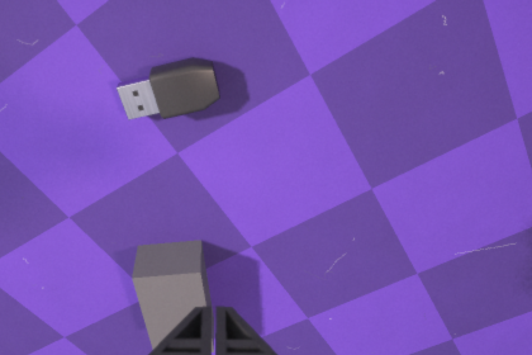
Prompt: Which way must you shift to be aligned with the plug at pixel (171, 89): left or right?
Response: left

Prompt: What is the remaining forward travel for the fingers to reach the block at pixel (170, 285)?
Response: 8.6 cm

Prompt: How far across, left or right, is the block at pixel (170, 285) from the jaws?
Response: left by 1.8 cm

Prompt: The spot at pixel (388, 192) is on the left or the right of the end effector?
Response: right

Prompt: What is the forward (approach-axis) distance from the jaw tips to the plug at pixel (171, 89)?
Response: 9.4 cm

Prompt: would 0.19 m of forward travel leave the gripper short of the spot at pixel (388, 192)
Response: no

